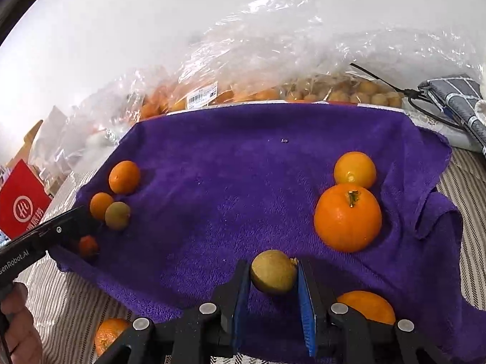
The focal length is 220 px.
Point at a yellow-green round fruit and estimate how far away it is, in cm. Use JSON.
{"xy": [274, 271], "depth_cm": 10.7}
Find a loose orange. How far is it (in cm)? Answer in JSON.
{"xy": [110, 334], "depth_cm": 9.4}
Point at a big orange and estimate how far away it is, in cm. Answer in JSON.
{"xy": [347, 217], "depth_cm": 11.3}
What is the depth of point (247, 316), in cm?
11.9
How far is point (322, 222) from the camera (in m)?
0.124
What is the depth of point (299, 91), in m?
0.244
